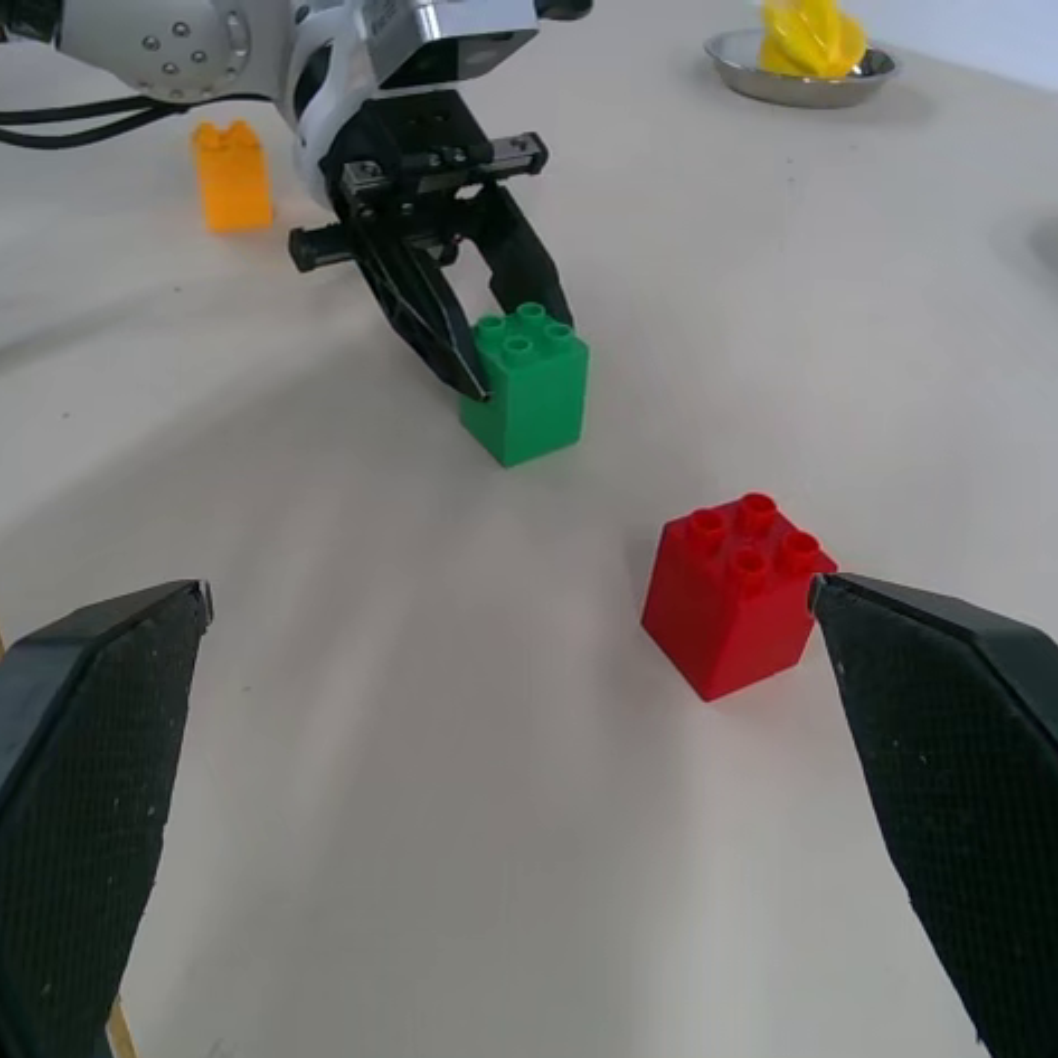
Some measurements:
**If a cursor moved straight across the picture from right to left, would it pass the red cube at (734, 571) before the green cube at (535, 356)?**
Yes.

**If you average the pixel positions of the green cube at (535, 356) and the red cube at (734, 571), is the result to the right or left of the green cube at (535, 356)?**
Right.

